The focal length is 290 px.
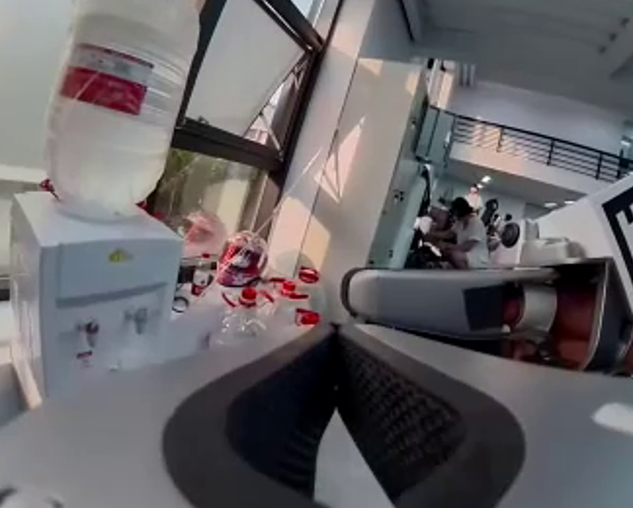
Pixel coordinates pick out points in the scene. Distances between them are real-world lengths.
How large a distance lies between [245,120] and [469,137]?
6526mm

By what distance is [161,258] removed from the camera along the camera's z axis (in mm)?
580

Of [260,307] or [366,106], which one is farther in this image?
[366,106]

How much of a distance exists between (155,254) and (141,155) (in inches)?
7.79

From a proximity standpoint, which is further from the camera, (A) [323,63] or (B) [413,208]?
(B) [413,208]

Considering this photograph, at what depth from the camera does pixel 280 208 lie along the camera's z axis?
71.73 inches

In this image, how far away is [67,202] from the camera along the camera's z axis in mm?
452

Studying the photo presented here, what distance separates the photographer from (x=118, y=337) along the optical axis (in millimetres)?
572

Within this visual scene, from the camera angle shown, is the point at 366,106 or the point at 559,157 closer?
the point at 366,106

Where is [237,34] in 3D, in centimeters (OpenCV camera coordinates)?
(-40.6, -104.6, 115.5)

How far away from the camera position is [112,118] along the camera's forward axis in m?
0.408

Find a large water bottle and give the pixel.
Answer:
(120, 92)

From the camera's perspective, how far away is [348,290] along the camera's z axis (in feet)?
0.489

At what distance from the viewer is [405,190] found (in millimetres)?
1905

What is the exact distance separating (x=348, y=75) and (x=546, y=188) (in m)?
6.653

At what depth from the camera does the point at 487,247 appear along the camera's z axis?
2.809m

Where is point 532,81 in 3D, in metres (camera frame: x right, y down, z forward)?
(2.274, -1.704, 2.266)

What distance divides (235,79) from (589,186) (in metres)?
7.948
